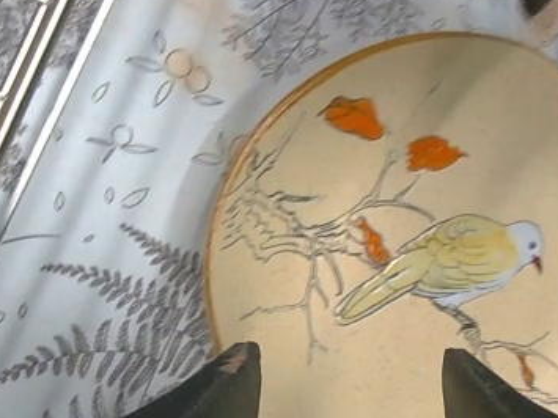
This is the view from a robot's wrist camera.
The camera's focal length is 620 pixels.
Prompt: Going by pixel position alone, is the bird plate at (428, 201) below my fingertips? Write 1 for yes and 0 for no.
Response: 0

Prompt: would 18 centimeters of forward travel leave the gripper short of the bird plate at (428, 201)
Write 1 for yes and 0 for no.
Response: 0

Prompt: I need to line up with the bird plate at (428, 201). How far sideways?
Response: right 30 millimeters

